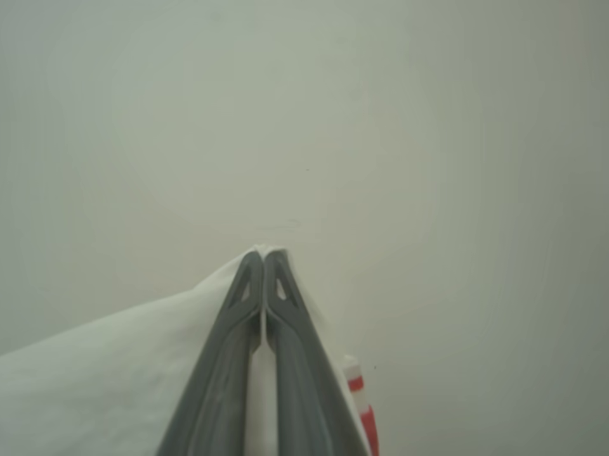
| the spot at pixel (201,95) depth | 0.431m |
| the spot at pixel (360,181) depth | 0.413m |
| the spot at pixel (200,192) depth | 0.395m |
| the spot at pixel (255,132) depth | 0.422m |
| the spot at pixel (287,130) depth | 0.425m |
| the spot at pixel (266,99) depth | 0.434m |
